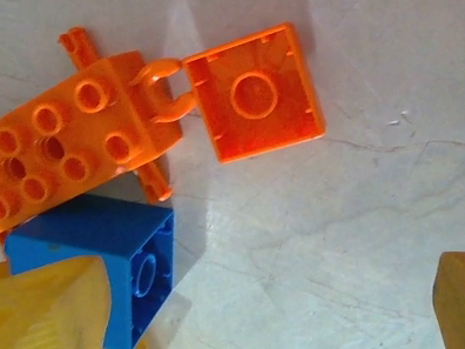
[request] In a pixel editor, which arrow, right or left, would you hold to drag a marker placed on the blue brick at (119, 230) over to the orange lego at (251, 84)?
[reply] Right
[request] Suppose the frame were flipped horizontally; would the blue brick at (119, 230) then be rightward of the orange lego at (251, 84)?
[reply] Yes
